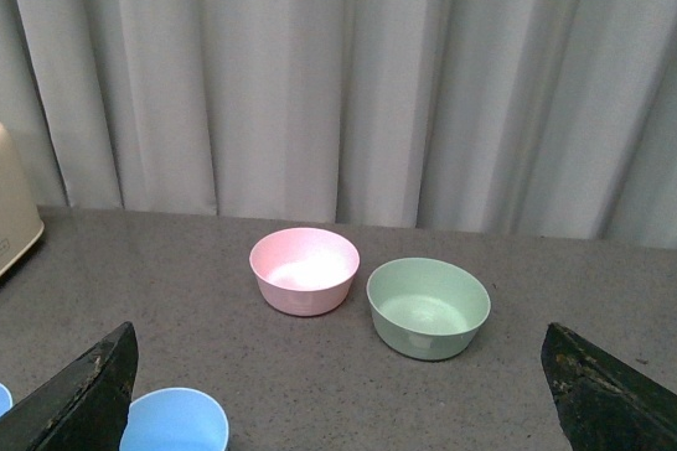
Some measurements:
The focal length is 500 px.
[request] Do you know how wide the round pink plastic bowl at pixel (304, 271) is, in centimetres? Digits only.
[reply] 11.3
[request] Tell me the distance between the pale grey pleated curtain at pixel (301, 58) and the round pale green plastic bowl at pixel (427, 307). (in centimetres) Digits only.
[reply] 31.5
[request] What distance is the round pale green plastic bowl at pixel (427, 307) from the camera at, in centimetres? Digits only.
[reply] 52.7
